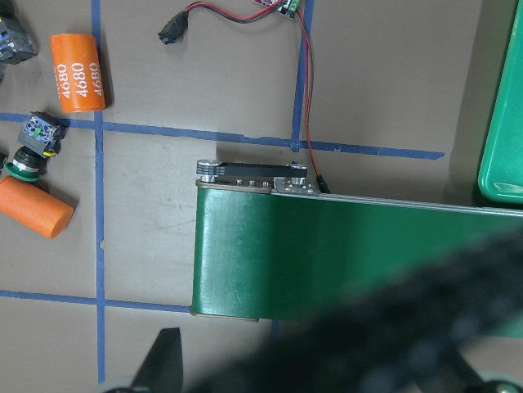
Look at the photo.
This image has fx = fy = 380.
To center on the conveyor belt at [261, 246], the arm must translate left.
The forward offset of the green tray at [500, 123] from the gripper's fingertips along the gripper's axis is 29 centimeters.
I need to move sideways to line up with the green tray at [500, 123], and the move is 26 centimeters right.
The approach-axis offset between the TCP and the conveyor belt at [261, 246] is 26 centimeters.
